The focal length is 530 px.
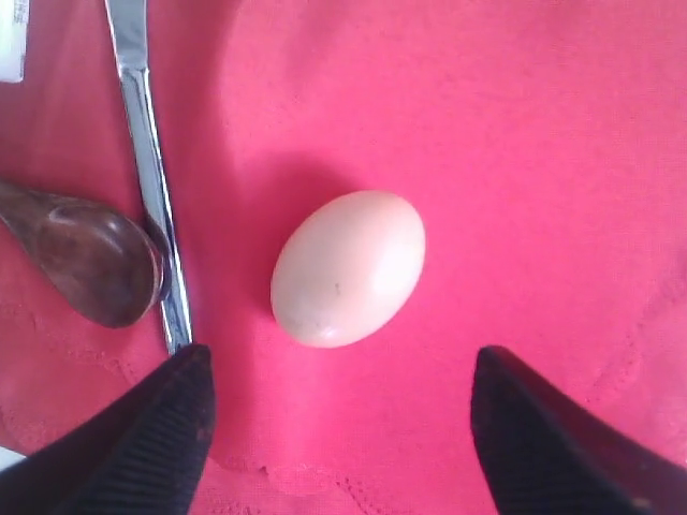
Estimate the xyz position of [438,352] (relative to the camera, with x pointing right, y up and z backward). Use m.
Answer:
(0.037, -0.043, -0.199)

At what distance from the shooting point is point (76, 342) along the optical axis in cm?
21.1

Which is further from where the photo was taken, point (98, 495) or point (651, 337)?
point (651, 337)

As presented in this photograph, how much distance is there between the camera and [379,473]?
0.700ft

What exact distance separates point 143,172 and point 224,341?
6.9 cm

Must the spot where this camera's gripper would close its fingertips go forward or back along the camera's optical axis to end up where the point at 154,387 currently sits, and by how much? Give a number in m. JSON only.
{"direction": "back", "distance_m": 0.026}

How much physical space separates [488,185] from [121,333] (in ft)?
0.49

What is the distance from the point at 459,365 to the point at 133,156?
14.2 centimetres

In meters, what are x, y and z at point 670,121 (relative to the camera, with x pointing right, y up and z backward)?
(0.106, 0.037, -0.173)

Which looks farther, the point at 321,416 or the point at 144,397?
the point at 321,416

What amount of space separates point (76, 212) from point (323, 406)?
11.5cm

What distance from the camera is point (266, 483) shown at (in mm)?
212

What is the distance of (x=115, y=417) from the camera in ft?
0.28

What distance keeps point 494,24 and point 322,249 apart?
0.296 feet

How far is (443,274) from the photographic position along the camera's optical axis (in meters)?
0.19

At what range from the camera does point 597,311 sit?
19.1 cm

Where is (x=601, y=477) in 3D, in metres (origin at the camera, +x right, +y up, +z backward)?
(0.034, -0.031, -0.069)

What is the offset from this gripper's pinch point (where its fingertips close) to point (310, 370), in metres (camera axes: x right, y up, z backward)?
(-0.013, -0.017, -0.081)

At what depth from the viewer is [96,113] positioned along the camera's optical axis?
188mm

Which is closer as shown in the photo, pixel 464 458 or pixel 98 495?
pixel 98 495

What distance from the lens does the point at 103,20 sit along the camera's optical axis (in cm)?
18.0

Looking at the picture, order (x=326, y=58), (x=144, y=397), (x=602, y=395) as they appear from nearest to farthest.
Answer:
(x=144, y=397) → (x=326, y=58) → (x=602, y=395)

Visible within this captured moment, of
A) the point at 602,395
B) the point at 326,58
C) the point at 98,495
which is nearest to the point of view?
the point at 98,495

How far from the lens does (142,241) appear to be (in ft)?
0.61

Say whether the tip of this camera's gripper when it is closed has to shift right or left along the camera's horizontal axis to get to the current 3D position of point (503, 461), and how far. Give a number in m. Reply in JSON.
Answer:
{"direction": "right", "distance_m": 0.029}

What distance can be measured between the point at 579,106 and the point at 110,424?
162 mm

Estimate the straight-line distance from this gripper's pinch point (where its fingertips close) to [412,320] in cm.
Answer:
8.0
